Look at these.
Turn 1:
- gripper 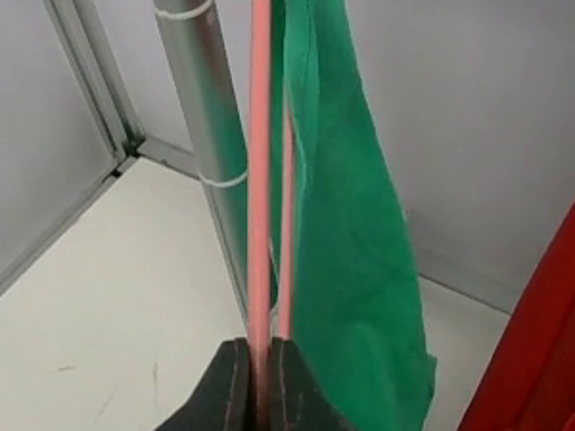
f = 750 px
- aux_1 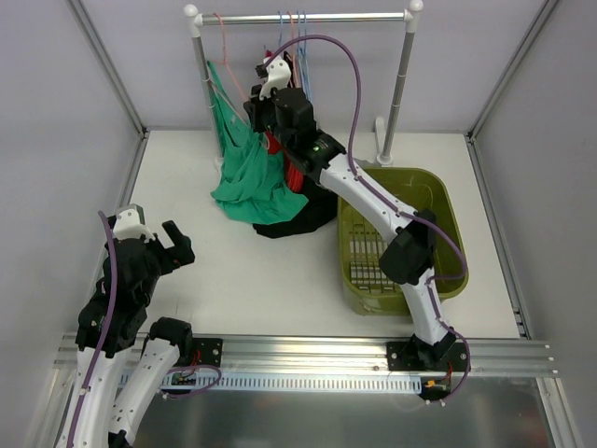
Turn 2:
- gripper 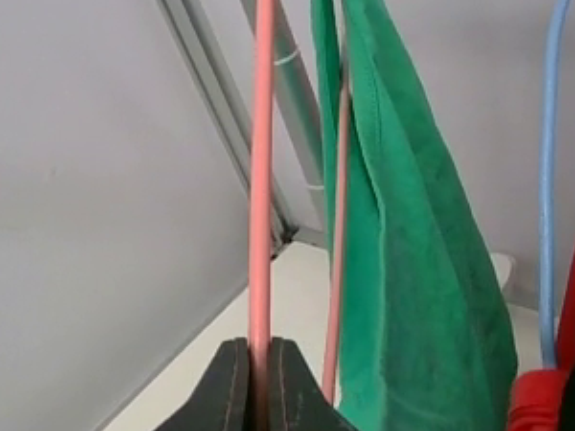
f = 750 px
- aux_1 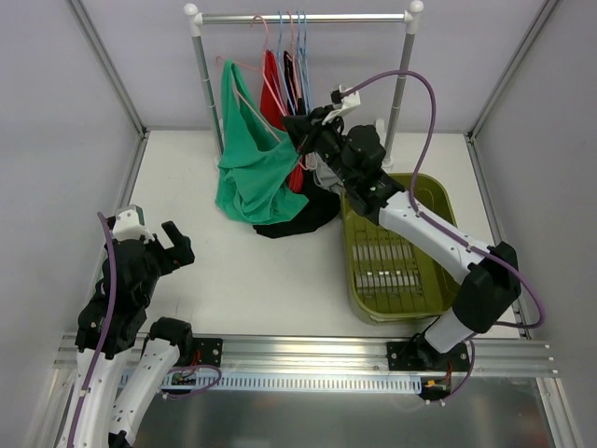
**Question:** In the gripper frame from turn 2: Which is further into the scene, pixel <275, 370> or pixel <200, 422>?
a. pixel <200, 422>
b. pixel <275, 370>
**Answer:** b

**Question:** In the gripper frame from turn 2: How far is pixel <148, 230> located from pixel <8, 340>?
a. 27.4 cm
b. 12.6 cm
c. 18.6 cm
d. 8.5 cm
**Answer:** c

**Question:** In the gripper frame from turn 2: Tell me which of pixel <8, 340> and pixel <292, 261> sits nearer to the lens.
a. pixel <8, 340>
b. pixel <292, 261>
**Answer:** a

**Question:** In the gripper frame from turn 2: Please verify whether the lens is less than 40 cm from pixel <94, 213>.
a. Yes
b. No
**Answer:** b

